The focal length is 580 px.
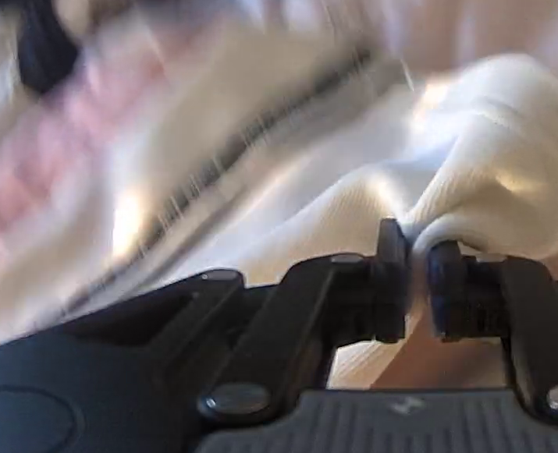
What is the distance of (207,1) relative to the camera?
1.222 ft

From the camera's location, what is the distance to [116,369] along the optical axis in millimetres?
69

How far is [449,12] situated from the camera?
263 mm

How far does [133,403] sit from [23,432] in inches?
0.53

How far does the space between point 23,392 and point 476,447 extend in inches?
2.00

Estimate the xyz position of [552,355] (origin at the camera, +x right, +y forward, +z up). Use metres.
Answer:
(0.032, 0.065, -0.017)

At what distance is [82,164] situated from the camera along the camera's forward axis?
0.34 meters

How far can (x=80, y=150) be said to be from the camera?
0.35 meters

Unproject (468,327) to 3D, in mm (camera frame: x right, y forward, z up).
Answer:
(30, 92, -18)

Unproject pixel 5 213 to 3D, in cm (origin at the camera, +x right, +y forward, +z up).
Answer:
(-18.6, 36.4, -0.1)

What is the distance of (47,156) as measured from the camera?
374 mm

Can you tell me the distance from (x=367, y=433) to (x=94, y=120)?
337 mm

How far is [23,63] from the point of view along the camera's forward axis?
85.9cm

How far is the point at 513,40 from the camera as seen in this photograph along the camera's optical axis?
237mm

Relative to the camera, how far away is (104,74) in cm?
37.7
